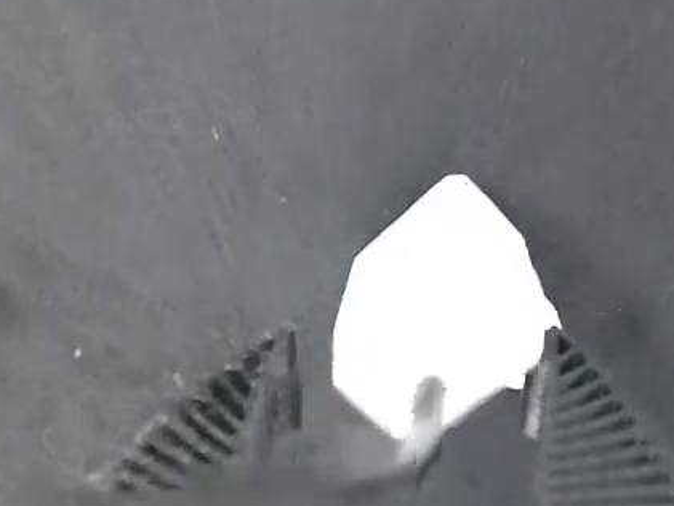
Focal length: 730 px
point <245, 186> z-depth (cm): 14
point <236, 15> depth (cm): 14
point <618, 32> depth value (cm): 13
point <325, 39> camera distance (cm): 14
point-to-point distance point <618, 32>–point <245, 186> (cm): 8
